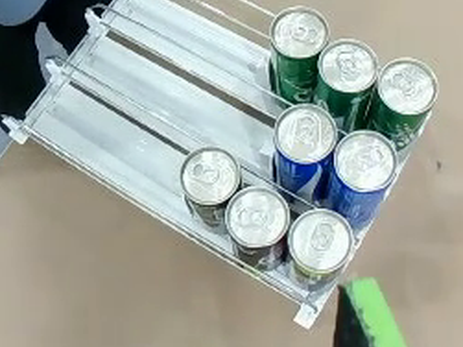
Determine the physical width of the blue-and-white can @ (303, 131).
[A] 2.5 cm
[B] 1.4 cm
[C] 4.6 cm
[C] 4.6 cm
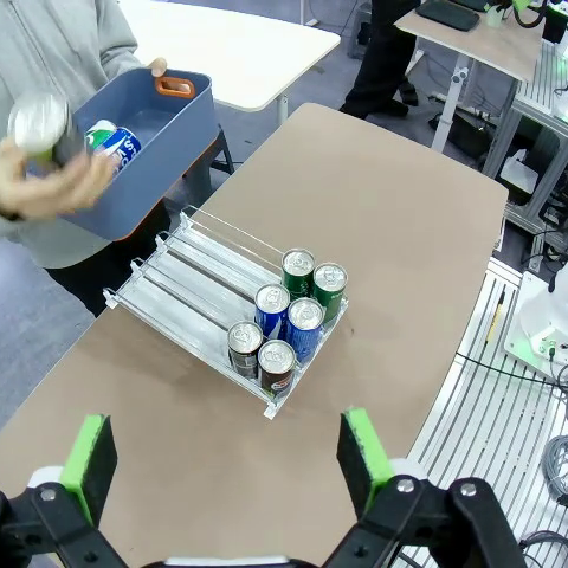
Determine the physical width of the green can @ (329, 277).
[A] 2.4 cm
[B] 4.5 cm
[B] 4.5 cm
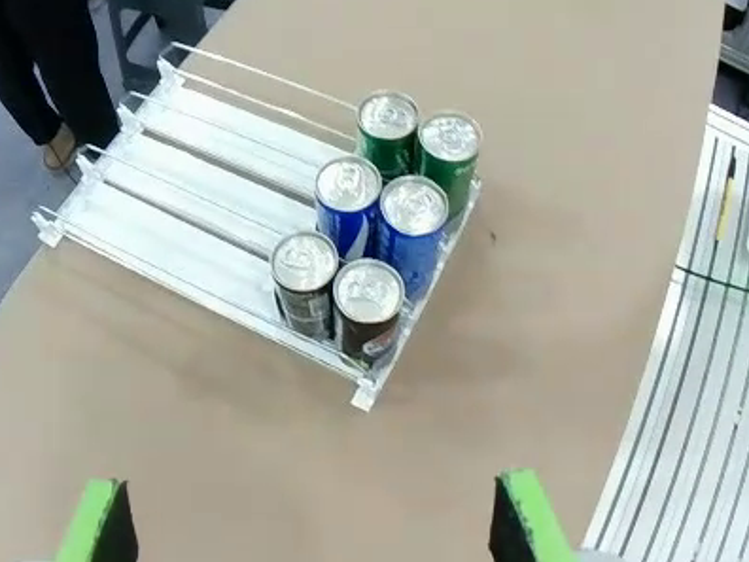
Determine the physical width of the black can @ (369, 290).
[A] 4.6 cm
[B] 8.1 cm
[A] 4.6 cm
